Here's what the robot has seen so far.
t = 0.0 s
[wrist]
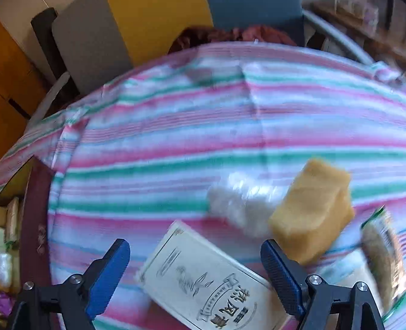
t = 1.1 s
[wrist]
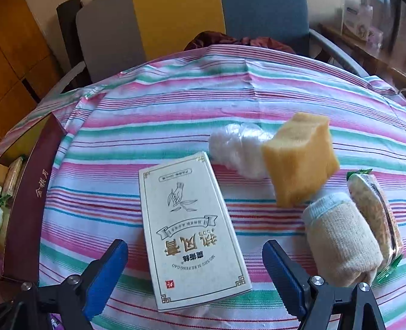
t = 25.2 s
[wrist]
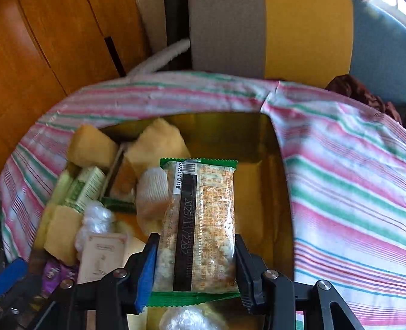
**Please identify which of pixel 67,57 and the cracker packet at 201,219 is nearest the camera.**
the cracker packet at 201,219

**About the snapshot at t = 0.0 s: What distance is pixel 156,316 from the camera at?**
roughly 12.0 cm

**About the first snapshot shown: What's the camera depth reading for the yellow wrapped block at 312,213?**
roughly 9.5 cm

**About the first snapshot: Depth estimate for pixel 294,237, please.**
roughly 9.5 cm

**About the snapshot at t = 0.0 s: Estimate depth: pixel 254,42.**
roughly 27.5 cm

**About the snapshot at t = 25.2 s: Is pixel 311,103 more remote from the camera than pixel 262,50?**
no

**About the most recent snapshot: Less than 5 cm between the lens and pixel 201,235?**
no

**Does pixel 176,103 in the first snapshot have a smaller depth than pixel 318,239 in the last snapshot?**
no

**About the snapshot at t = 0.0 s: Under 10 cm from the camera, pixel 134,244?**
no

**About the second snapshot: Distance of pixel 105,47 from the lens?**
roughly 71.6 cm

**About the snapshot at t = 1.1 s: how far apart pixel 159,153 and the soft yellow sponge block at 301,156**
roughly 14.6 cm

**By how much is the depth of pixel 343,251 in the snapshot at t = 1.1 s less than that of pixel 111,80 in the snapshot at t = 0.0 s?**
68.6 cm

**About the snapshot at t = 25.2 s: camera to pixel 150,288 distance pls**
roughly 7.6 cm

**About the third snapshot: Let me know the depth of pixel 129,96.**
roughly 41.7 cm

